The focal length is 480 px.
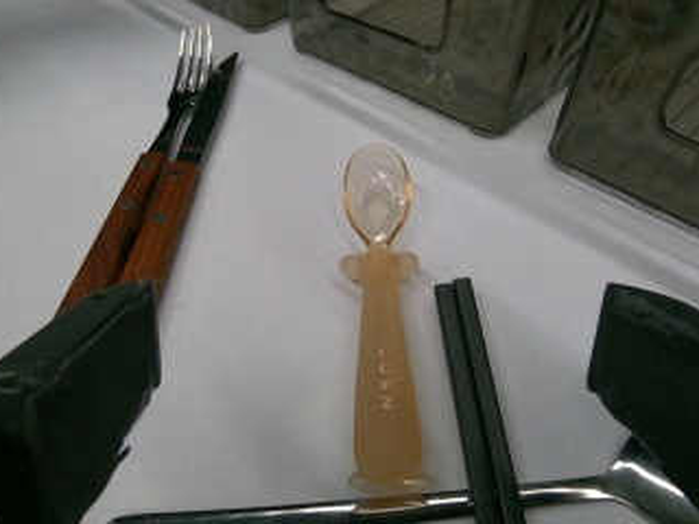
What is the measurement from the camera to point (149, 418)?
0.468ft

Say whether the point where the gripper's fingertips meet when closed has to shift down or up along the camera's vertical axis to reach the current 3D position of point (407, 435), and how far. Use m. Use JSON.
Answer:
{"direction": "down", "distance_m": 0.038}

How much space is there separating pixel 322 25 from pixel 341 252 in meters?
0.147

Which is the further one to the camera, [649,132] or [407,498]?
[649,132]

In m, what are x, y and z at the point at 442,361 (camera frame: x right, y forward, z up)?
(0.029, 0.151, -0.031)

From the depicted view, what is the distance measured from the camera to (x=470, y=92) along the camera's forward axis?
215 mm

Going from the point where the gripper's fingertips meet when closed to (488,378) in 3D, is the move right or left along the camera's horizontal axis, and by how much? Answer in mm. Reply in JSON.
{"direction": "right", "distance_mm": 38}

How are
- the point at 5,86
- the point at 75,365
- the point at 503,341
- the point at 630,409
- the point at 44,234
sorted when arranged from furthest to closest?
the point at 5,86 → the point at 44,234 → the point at 503,341 → the point at 630,409 → the point at 75,365

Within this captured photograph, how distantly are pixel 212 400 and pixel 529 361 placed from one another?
0.325ft

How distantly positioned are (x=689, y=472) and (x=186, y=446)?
119 millimetres

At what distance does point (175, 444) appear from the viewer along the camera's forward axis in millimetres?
137

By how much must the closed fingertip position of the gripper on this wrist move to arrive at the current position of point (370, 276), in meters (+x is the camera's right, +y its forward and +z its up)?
(0.004, 0.049, 0.002)

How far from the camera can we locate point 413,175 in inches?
8.25

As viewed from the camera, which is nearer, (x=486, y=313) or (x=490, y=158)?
(x=486, y=313)

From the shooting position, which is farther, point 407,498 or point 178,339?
point 178,339

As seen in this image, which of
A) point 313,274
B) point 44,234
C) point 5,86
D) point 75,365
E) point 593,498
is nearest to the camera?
point 75,365

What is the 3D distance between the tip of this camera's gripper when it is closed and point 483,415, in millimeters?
55

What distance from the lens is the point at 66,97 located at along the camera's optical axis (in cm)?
27.2

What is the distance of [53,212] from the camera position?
0.206 metres

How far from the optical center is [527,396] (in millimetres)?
143

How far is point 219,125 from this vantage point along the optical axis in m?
0.243

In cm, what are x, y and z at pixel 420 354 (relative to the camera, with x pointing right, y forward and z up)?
(2.2, 15.3, -3.0)

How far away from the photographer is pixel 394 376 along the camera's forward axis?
0.431 feet

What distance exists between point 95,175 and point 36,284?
6.6 centimetres

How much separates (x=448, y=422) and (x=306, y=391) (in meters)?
0.043

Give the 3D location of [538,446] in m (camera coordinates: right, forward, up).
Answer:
(0.052, 0.134, -0.051)

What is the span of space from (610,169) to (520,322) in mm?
79
